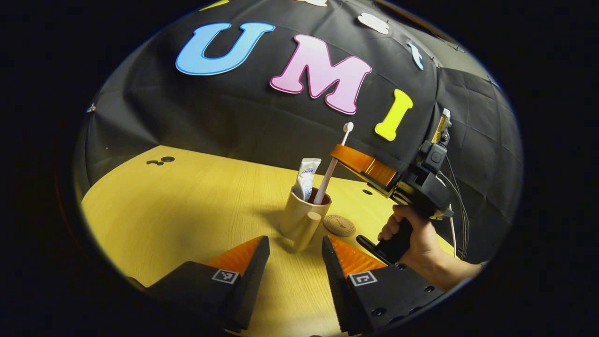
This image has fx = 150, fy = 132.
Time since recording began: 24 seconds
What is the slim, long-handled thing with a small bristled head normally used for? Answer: It is normally used for cleaning teeth.
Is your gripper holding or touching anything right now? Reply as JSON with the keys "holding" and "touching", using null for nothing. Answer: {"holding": null, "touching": null}
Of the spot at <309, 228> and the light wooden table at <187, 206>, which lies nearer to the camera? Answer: The spot at <309, 228>.
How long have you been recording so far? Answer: 24 seconds
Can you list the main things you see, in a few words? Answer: Cup, toothbrush, tube, round disc, table, colorful letters, hand-held gripper
